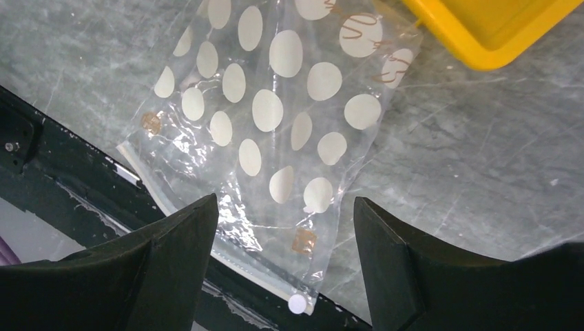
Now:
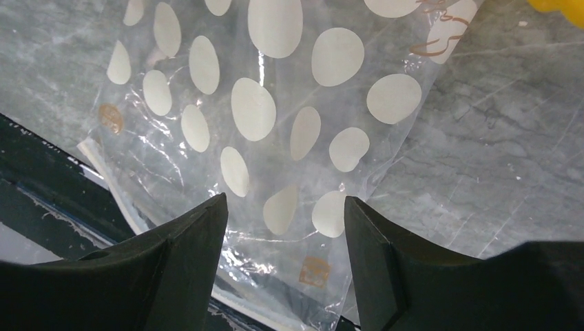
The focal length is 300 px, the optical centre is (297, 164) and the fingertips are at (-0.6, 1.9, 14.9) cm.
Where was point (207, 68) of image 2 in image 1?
[236, 84]
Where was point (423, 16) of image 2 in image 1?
[377, 57]
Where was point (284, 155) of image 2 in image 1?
[286, 146]
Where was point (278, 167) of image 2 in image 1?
[282, 152]
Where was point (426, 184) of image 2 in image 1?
[390, 180]
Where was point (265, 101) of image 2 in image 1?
[277, 104]
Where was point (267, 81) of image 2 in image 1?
[278, 92]
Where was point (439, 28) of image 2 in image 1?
[389, 65]
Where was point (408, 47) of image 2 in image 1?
[370, 76]
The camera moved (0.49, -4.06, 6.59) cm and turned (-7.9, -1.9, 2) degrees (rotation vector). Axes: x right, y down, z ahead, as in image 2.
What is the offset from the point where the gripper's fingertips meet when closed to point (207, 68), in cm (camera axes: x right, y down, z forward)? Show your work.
In image 1: (236, 84)
Lens distortion: small
With the camera's turn undone = (236, 84) rotated by (7.9, 1.9, -2) degrees = (240, 41)
Parallax in x = 240 - 207 = 33 px
Pixels from centre = 240 - 297 = -57 px
Depth = (focal length · move right - pixels from centre · move ahead) / parallax = (300 · 0.49 - (-57) · 6.59) / 33 = (147 - (-375.63)) / 33 = 522.63 / 33 = 15.8 cm
Right of the camera = (x - centre x) · depth / focal length = (207 - 297) · 15.8 / 300 = -4.7 cm
Down from the camera = (y - centre y) · depth / focal length = (68 - 164) · 15.8 / 300 = -5.1 cm
Offset = (right, down, depth) - fingertips = (-4.7, -5.1, 15.8) - (-0.6, 1.9, 14.9) = (-4.1, -7.0, 0.9) cm
Would the fingertips close on that exact spot? no
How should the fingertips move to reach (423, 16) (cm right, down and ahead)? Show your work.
In image 1: (377, 57)
Lens distortion: small
With the camera's turn undone = (377, 57) rotated by (7.9, 1.9, -2) degrees = (388, 3)
Parallax in x = 388 - 423 = -35 px
Pixels from centre = 388 - 297 = 91 px
Depth = (focal length · move right - pixels from centre · move ahead) / parallax = (300 · 0.49 - 91 · 6.59) / (-35) = (147 - 599.69) / (-35) = -452.69 / (-35) = 12.9 cm
Right of the camera = (x - centre x) · depth / focal length = (423 - 297) · 12.9 / 300 = 5.4 cm
Down from the camera = (y - centre y) · depth / focal length = (16 - 164) · 12.9 / 300 = -6.4 cm
Offset = (right, down, depth) - fingertips = (5.4, -6.4, 12.9) - (-0.6, 1.9, 14.9) = (6.0, -8.3, -2.0) cm
Would the fingertips close on that exact spot? no
